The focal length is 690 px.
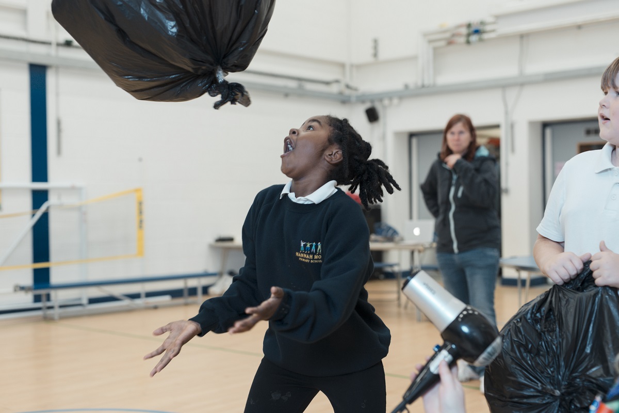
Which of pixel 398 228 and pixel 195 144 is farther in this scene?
pixel 398 228

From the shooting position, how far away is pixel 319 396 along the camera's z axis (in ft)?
11.8

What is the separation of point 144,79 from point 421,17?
7.61m

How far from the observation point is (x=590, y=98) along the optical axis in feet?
24.7

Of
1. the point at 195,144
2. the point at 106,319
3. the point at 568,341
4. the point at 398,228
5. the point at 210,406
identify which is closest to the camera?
the point at 568,341

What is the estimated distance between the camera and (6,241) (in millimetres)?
6273

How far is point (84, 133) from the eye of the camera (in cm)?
700

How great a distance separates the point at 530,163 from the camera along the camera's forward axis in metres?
8.05

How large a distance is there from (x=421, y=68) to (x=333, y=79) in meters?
1.35

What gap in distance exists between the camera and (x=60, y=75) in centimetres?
687

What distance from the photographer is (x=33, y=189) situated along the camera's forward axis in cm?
661

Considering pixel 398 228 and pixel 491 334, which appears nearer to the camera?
pixel 491 334

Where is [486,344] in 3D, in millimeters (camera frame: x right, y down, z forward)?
(306, 237, 1188)

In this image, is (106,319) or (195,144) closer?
(106,319)

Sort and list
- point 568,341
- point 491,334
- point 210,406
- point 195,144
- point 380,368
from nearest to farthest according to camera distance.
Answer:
point 491,334
point 568,341
point 380,368
point 210,406
point 195,144

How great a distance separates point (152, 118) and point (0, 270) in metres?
2.27

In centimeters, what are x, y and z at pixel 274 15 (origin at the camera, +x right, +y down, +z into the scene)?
(-44, -241, 867)

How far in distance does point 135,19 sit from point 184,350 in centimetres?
350

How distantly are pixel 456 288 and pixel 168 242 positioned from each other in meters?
4.50

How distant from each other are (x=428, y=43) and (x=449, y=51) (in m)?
0.28

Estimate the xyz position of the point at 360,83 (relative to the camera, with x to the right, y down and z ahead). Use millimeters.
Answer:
(722, -1748, 9781)

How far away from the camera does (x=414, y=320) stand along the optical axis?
602 centimetres

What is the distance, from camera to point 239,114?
8.33m
